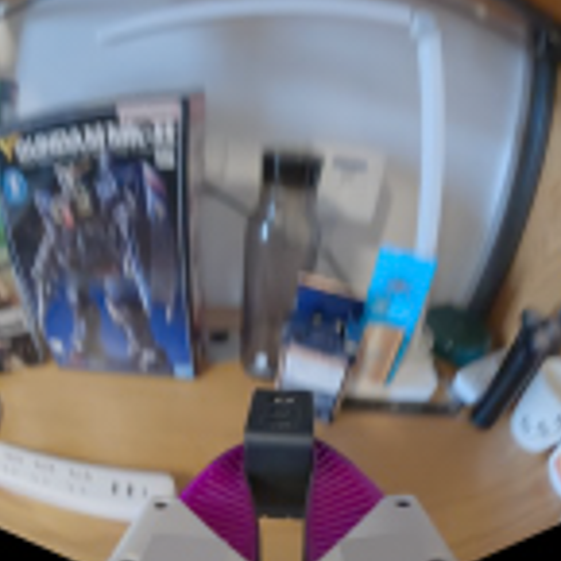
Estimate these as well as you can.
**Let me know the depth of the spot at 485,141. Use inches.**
roughly 15.8 in

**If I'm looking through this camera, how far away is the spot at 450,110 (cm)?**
roughly 38.1 cm

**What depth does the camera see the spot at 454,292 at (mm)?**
roughly 530 mm

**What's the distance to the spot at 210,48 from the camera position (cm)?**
roughly 33.5 cm

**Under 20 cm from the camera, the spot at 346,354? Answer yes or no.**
no

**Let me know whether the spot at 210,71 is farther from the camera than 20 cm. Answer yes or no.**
yes

